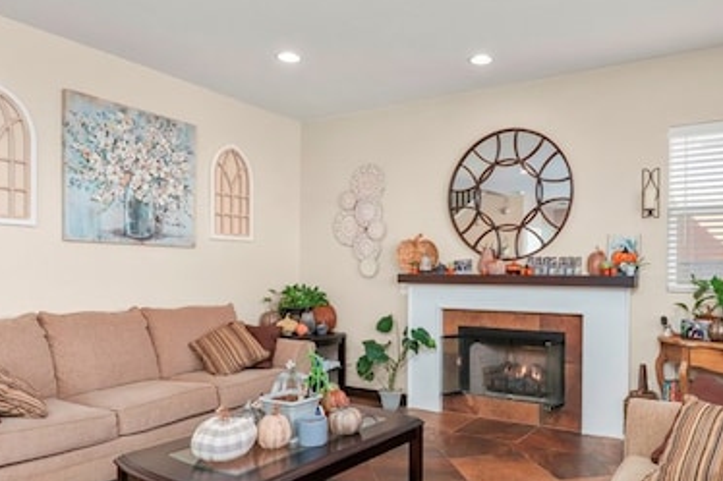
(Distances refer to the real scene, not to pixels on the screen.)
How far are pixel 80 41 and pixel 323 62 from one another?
1.58 meters

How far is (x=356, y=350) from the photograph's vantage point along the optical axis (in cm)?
528

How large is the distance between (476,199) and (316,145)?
5.99 ft

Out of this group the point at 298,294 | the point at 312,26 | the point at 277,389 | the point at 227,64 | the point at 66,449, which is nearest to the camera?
the point at 277,389

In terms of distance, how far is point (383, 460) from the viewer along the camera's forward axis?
3396 mm

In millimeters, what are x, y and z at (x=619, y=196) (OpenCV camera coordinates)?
(1905, -325, 3959)

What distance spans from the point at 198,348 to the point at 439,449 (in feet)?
6.20

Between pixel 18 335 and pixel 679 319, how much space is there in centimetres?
418

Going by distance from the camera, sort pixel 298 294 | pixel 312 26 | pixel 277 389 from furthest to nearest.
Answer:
pixel 298 294 > pixel 312 26 > pixel 277 389

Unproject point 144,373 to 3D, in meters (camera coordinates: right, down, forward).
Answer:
(-1.44, 0.91, 3.90)

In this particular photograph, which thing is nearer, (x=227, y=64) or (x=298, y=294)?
(x=227, y=64)

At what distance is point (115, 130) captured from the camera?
4.23 metres

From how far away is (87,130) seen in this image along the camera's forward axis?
13.4 ft

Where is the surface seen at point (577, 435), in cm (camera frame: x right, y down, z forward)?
(157, 142, 385)

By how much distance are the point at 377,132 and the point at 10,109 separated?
2738mm

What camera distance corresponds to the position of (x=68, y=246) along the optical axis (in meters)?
3.98

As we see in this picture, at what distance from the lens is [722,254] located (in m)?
3.55

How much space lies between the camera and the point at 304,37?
3.74 metres

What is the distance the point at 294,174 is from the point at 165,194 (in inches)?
57.5

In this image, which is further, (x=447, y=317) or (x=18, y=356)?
(x=447, y=317)

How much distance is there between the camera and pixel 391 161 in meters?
5.12

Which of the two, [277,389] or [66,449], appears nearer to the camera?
[277,389]

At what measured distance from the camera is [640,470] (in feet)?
6.21
